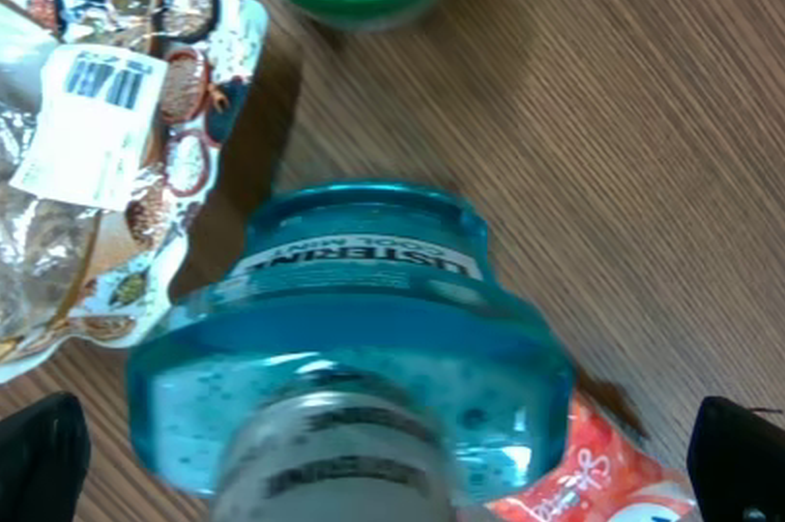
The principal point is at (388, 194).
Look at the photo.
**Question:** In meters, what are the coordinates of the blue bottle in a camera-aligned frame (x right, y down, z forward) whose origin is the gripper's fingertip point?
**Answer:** (-0.004, -0.017, 0.005)

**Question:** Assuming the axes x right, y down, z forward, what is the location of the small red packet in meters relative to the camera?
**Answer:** (0.076, 0.103, 0.212)

